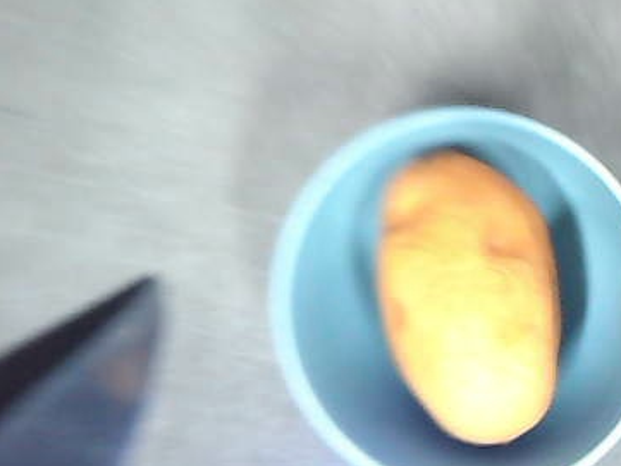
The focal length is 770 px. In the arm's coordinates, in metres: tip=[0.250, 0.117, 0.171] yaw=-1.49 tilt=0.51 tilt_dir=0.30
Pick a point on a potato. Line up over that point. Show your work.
Potato: at (470, 296)
Going straight down, the gripper lands at: (446, 271)
Offset right in the image ≈ 0.007 m
Offset up in the image ≈ -0.008 m
Image right, in the arm's axes = (cos(yaw), sin(yaw)) = (cos(-1.49), sin(-1.49)) = (0.081, -0.997)
Image up, in the arm's axes = (-sin(yaw), cos(yaw)) = (0.997, 0.081)
Move = offset right * image right + offset up * image up = 0.007 * (0.081, -0.997) + (-0.008) * (0.997, 0.081) = (-0.007, -0.008) m
Goal = tip + move = (0.250, 0.117) + (-0.007, -0.008) = (0.243, 0.109) m
Distance to move = sqrt((-0.007)^2 + (-0.008)^2) = 0.011 m
Lined up before moving (within 0.02 m)? 0.011 < 0.02, so yes
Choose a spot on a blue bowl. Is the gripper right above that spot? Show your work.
Blue bowl: at (334, 372)
Going straight down, the gripper lands at: (446, 271)
Offset right in the image ≈ -0.039 m
Offset up in the image ≈ -0.035 m
Image right, in the arm's axes = (cos(yaw), sin(yaw)) = (cos(-1.49), sin(-1.49)) = (0.081, -0.997)
Image up, in the arm's axes = (-sin(yaw), cos(yaw)) = (0.997, 0.081)
Move = offset right * image right + offset up * image up = -0.039 * (0.081, -0.997) + (-0.035) * (0.997, 0.081) = (-0.038, 0.036) m
Goal = tip + move = (0.250, 0.117) + (-0.038, 0.036) = (0.212, 0.153) m
Distance to move = sqrt((-0.038)^2 + 0.036^2) = 0.052 m
Lined up (within 0.02 m)? 0.052 >= 0.02, so no
